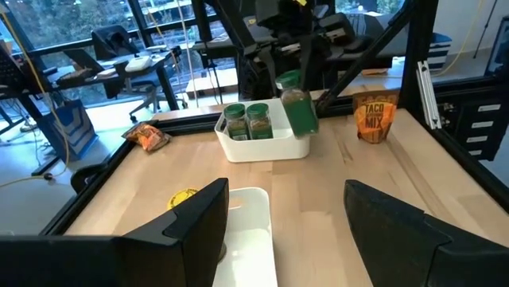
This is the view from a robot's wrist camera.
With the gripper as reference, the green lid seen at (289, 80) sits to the right.
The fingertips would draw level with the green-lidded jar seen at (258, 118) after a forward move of 401 mm.
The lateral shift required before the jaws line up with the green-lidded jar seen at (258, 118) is 8 mm to the left.
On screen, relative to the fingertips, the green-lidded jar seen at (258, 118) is higher.
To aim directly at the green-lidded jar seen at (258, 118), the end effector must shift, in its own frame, down.
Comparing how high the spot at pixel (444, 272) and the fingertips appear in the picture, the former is lower.
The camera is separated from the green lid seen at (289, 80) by 388 mm.
